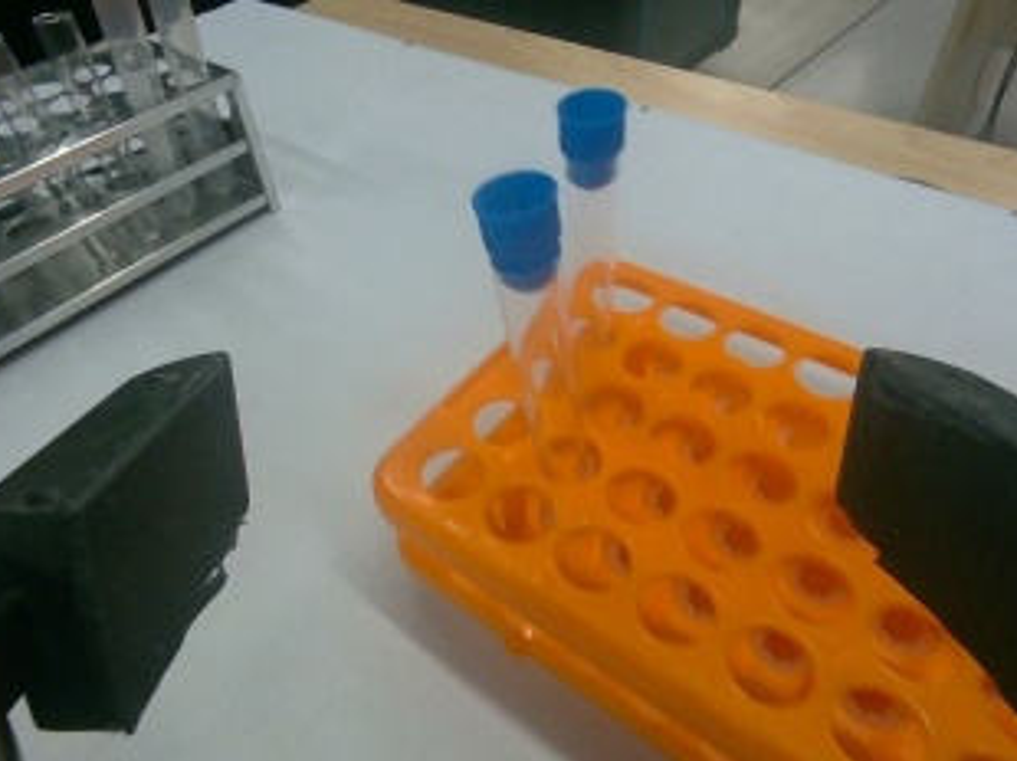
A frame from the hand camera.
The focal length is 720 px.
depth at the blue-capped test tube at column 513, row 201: 13.7 centimeters
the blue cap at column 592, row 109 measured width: 1.4 centimeters
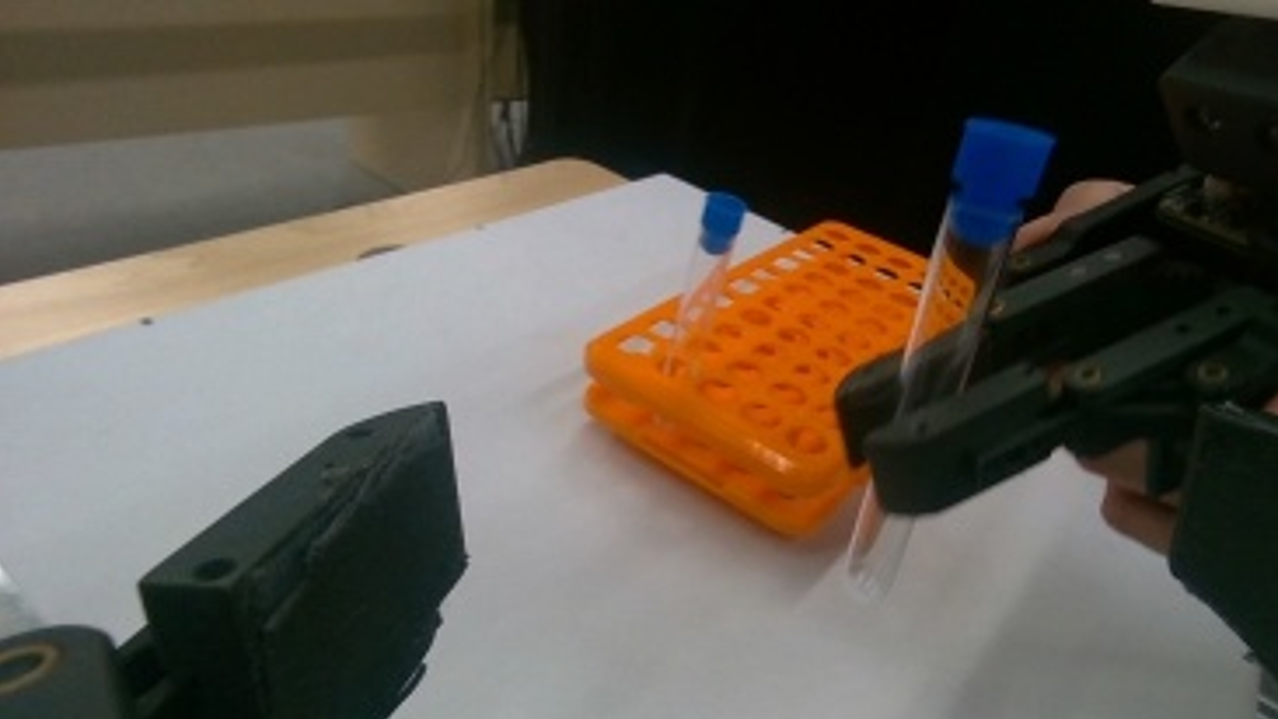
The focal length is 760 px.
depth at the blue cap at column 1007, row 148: 13.4 centimeters
